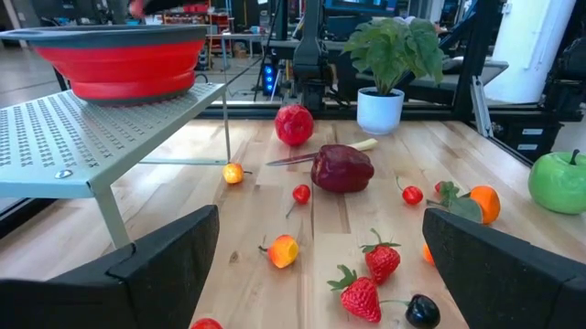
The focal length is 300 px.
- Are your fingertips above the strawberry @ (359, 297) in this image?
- yes
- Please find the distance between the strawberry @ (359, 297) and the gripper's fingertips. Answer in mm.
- 160mm
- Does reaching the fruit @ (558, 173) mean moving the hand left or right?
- right
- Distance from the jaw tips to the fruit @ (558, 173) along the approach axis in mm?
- 251mm
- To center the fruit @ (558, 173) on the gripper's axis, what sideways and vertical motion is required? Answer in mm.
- 322mm right / 78mm down
